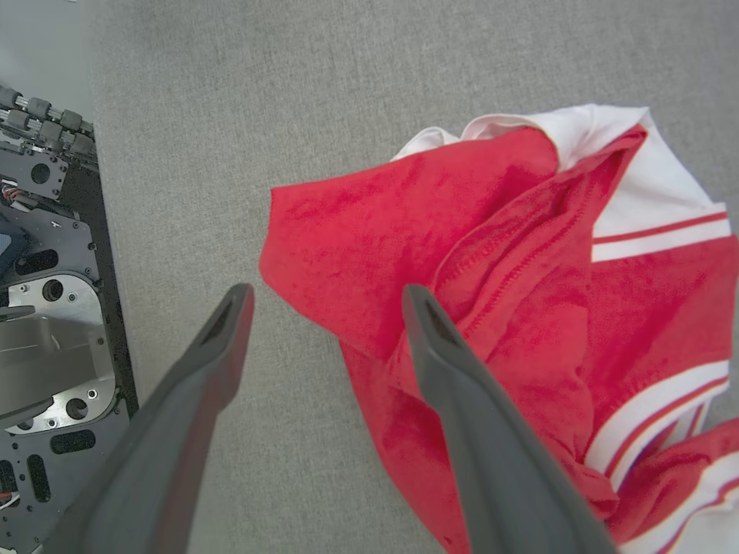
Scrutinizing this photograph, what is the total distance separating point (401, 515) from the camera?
213 millimetres

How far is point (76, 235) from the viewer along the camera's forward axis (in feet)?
1.15

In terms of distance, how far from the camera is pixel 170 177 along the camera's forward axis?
0.723ft

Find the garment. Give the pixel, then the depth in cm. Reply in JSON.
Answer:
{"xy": [526, 308], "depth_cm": 18.6}

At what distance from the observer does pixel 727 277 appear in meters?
0.20

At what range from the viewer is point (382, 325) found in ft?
0.56

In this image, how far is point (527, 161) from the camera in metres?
0.17

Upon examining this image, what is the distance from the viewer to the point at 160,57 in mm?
221

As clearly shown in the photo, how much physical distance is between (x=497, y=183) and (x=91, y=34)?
0.28m

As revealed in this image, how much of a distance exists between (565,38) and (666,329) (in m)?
0.17

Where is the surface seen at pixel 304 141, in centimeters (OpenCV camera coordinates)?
(-3.8, -7.8, 21.4)

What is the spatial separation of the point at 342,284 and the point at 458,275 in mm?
51

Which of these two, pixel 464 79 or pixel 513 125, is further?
pixel 464 79

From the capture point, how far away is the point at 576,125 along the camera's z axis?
0.18 m

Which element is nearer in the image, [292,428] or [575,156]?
[575,156]

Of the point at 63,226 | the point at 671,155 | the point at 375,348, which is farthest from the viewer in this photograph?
the point at 63,226

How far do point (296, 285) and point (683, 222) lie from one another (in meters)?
0.20

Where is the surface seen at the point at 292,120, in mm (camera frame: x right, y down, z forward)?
(-45, -92, 214)
